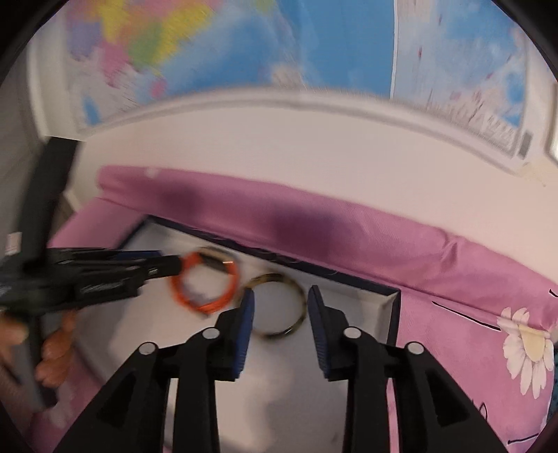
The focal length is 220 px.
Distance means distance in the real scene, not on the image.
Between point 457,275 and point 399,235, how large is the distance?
0.09 meters

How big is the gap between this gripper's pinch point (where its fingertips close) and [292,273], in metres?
0.06

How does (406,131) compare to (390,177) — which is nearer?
(406,131)

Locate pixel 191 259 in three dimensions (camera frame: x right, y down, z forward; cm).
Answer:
(-9.0, 1.8, 20.4)

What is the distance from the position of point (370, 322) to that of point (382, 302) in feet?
0.07

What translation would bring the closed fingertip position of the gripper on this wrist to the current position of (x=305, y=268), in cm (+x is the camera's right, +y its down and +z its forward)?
(2.0, -1.4, 5.1)

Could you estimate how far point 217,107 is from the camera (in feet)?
0.65

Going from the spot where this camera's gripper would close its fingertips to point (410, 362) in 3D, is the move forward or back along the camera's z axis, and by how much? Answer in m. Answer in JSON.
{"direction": "back", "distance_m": 0.072}

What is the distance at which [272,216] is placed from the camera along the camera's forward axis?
0.24 m

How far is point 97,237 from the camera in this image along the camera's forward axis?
26.8 centimetres

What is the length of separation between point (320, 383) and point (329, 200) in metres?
0.17

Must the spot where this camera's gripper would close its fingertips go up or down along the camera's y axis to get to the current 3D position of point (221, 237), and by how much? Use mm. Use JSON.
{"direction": "up", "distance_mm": 40}

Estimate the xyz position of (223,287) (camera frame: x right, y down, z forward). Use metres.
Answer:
(-0.054, 0.044, 0.196)

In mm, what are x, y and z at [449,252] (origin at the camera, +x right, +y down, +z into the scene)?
(179, 12, 174)

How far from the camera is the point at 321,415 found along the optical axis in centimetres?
11.8

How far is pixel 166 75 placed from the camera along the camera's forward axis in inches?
7.12

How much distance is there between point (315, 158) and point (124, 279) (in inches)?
7.67

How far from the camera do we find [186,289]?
0.638 feet

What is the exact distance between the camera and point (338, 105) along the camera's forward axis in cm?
15.4

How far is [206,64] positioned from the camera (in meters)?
0.16

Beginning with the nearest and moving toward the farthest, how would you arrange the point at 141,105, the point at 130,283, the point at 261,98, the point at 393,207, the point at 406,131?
the point at 130,283 → the point at 406,131 → the point at 261,98 → the point at 393,207 → the point at 141,105

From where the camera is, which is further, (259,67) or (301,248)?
(301,248)

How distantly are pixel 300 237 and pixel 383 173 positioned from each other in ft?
0.38

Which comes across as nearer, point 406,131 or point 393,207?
point 406,131

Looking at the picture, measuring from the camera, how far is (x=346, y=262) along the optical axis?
9.23 inches

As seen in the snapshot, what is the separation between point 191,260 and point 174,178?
15.7 centimetres

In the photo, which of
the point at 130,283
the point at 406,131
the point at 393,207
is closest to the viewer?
the point at 130,283
